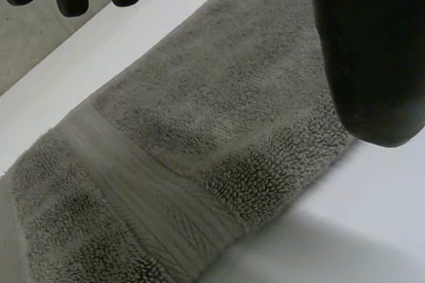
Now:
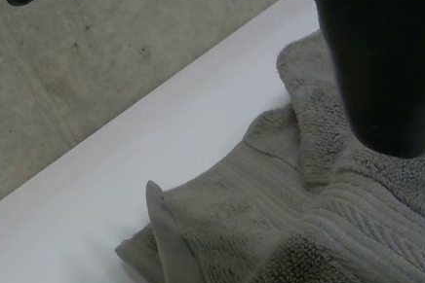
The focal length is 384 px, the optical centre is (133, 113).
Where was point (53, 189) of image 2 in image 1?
[65, 66]
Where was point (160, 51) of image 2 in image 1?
out of view
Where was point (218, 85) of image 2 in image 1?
out of view
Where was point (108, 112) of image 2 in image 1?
out of view
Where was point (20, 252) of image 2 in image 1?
[53, 114]
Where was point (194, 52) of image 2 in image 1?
out of view
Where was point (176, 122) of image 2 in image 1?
out of view
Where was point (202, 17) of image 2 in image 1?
out of view
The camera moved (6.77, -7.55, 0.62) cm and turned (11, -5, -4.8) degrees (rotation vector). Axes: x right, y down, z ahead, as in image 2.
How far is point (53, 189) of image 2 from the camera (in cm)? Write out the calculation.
In image 1: (65, 66)
Lens distortion: small
With the camera's turn undone = (65, 66) rotated by (-11, 5, 4.8) degrees = (101, 136)
Shift in y = 136 − 189 = -53 px
Pixels from centre = 136 − 113 = 23 px
Depth = (focal length × move down − pixels from centre × move ahead) / shift = (384 × (-7.55) − 23 × 0.62) / (-53) = (-2899.2 − 14.26) / (-53) = -2913.46 / (-53) = 55.0 cm
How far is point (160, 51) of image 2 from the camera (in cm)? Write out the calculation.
In image 1: out of view, so can't triangulate
Depth by eye ≈ 76.2 cm
